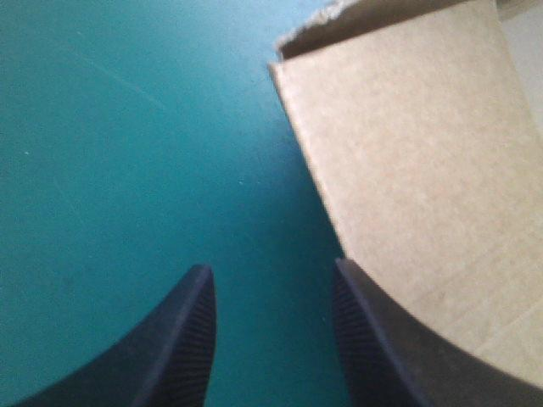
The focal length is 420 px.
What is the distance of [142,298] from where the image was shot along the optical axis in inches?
10.14

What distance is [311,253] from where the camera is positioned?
24.0 cm

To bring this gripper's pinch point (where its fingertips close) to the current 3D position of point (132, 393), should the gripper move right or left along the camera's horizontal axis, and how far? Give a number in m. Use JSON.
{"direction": "left", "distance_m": 0.021}

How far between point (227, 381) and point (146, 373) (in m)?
0.209

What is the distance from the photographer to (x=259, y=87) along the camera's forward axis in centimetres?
23.2

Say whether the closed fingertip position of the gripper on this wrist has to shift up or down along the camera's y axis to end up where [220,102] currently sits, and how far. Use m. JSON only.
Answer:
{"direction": "up", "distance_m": 0.077}

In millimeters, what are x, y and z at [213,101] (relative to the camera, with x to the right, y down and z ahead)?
(-31, -46, 236)

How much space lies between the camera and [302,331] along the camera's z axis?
247 millimetres

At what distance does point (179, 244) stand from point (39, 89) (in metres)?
0.122

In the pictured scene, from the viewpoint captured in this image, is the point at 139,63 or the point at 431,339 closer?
the point at 431,339

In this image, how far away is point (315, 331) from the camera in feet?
0.805

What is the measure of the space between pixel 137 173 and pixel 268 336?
4.88 inches

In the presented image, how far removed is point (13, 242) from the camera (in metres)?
0.263

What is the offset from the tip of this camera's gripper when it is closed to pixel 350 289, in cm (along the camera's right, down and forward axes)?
(1.7, -0.7, -2.3)

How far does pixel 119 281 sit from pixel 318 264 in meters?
0.122

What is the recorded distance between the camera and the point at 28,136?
252 millimetres

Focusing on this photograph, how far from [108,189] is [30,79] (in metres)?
0.078

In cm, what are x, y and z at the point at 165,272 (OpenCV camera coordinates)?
(-6.2, 5.4, 25.3)

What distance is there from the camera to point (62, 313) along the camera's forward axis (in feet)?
0.872

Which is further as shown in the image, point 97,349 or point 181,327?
point 97,349

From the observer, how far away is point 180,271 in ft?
0.826

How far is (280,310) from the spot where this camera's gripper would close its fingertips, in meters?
0.134

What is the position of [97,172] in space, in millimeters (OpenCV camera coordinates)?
(-101, -6, 250)

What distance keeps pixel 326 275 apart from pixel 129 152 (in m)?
0.135
